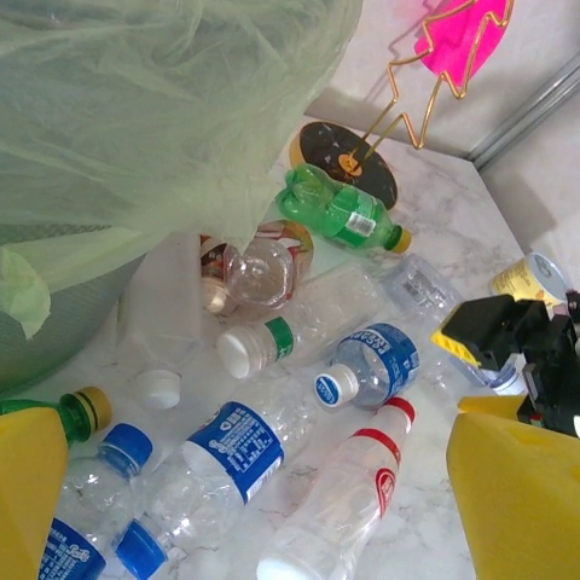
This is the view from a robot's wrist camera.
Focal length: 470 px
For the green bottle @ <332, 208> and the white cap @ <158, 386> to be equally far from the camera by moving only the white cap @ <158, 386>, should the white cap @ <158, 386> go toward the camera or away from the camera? away from the camera
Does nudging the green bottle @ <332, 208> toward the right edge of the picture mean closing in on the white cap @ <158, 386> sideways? no
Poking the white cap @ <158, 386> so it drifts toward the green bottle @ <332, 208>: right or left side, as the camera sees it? left
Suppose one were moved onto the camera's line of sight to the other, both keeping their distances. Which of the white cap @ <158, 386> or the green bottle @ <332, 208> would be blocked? the green bottle
